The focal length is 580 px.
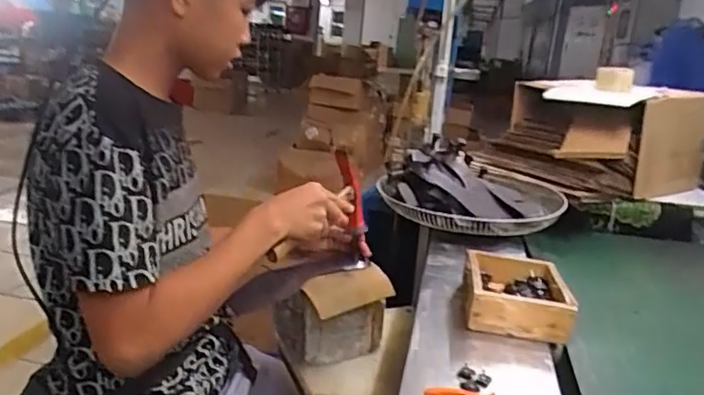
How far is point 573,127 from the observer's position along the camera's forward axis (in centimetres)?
174.0

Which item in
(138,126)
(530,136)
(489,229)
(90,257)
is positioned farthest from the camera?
(530,136)

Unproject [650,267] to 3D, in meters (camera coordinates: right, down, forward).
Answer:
(0.690, 0.162, 1.335)

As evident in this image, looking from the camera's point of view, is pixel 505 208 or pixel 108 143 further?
pixel 505 208

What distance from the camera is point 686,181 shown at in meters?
1.794

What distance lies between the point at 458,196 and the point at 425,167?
0.098 m

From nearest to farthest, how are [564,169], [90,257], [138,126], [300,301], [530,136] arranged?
[90,257] < [138,126] < [300,301] < [564,169] < [530,136]

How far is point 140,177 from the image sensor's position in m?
0.676

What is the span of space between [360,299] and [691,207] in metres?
1.161

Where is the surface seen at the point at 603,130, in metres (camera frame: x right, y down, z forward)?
(0.729, -0.194, 1.677)

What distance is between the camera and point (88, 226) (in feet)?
2.064

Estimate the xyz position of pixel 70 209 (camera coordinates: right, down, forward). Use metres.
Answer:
(-0.310, 0.013, 0.638)

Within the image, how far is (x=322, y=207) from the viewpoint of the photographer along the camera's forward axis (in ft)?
2.696

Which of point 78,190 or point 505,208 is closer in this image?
point 78,190

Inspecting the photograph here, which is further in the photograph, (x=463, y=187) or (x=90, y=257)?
(x=463, y=187)

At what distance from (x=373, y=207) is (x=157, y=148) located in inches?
53.38

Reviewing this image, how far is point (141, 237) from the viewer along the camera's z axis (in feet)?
2.211

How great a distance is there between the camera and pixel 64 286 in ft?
2.415

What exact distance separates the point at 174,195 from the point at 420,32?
3.862 feet

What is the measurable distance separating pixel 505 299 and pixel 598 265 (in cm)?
59.6

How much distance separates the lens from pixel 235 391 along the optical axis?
889 millimetres

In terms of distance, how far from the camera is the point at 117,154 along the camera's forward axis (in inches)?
25.71

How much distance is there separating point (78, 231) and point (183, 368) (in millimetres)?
261
